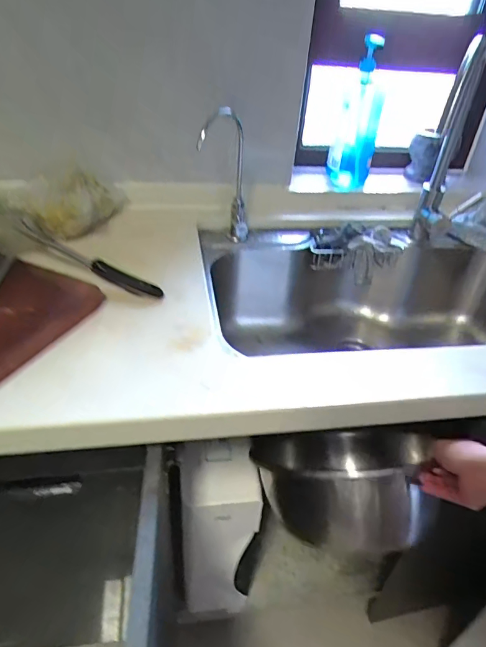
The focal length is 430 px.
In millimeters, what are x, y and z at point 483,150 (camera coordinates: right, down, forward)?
(617, -443, 1107)

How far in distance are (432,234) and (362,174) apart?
0.997 feet

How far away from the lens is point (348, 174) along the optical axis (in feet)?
3.504

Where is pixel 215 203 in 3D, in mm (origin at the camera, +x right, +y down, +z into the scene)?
(-58, -254, 912)

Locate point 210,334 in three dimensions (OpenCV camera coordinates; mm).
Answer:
(-46, 16, 603)

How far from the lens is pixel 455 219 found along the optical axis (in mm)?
902

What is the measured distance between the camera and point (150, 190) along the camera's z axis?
899 millimetres

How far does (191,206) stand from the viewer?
35.83 inches

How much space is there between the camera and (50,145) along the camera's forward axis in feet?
3.073

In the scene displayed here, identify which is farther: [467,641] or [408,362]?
[467,641]

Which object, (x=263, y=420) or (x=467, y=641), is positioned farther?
(x=467, y=641)

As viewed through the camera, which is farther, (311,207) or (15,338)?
(311,207)

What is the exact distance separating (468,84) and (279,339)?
616 mm

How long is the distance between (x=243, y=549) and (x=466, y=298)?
0.728 metres

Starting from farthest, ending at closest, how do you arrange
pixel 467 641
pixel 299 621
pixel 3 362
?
1. pixel 299 621
2. pixel 467 641
3. pixel 3 362

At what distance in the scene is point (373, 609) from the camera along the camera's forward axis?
3.273 feet

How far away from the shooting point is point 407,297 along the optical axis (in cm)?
100.3

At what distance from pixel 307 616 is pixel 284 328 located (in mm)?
653

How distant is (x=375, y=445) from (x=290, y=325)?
32.3cm

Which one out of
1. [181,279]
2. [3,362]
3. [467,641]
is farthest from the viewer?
[467,641]

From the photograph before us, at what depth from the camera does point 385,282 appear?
3.196 ft

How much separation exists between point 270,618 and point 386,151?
1147 mm

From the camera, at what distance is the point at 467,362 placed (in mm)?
569
